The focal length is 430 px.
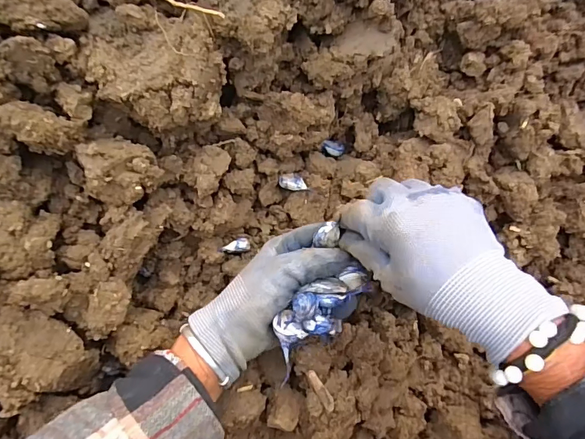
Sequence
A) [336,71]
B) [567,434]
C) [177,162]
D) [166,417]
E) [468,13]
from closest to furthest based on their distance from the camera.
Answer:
[567,434] → [166,417] → [177,162] → [336,71] → [468,13]

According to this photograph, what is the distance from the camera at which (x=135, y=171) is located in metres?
0.318

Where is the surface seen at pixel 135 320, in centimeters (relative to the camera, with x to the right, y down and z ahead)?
(-13.4, 8.6, 36.3)

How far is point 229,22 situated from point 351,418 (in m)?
0.335

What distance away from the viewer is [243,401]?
1.150 feet

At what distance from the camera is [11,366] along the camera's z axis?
0.305 meters

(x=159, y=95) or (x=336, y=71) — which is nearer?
(x=159, y=95)

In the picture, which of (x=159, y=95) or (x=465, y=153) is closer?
(x=159, y=95)

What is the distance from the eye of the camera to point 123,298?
328mm

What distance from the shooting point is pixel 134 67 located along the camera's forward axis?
1.002 feet

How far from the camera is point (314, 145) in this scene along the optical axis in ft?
1.365

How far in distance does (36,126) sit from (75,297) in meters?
0.129

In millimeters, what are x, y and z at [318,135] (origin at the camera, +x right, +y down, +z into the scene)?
(25, -80, 412)

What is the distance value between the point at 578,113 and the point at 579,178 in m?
0.084

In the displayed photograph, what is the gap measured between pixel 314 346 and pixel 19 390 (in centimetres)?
22.4

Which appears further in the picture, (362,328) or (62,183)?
(362,328)

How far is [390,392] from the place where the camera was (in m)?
0.387

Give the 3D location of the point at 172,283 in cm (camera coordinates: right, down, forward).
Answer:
(-10.8, 5.8, 38.4)

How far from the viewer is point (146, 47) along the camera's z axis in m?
0.308

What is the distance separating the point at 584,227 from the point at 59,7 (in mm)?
502

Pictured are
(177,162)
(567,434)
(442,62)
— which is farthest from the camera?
(442,62)

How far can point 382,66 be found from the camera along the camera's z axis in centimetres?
44.2

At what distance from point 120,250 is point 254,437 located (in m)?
0.209
